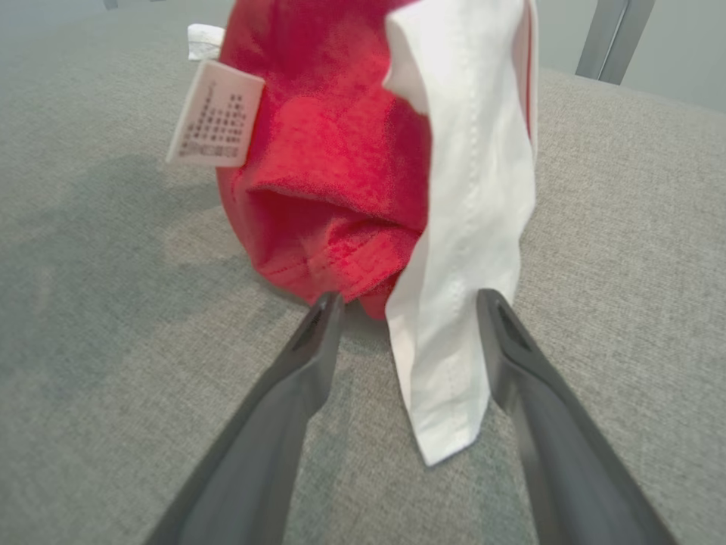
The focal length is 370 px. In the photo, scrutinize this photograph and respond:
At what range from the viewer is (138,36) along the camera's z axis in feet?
1.149

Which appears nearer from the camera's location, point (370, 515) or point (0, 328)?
point (370, 515)

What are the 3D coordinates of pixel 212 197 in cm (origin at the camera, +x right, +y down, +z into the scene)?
(-7.0, -3.5, 18.2)

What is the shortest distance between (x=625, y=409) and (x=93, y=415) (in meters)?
0.165

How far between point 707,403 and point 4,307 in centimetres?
25.2

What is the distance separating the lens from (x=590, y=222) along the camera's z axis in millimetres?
154

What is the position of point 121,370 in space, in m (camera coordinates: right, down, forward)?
(-0.080, 0.033, 0.131)

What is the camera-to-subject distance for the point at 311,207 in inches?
4.76

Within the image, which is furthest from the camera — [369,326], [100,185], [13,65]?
[13,65]

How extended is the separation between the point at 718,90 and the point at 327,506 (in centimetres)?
66.6

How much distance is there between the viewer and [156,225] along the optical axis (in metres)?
0.172

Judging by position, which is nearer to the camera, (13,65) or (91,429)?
(91,429)

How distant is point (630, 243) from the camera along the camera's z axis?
0.476 ft

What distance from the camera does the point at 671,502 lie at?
91 mm

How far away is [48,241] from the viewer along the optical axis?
174 mm

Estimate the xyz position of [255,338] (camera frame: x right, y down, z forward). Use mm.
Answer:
(-36, 23, 133)

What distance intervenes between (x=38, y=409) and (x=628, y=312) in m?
0.202

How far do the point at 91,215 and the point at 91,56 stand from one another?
232mm

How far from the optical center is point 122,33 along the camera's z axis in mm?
357

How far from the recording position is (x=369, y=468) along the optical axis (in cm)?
10.5

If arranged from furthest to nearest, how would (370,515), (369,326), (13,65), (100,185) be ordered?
(13,65) > (100,185) > (369,326) > (370,515)

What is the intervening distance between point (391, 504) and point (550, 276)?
3.77 inches

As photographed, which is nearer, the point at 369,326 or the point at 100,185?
the point at 369,326
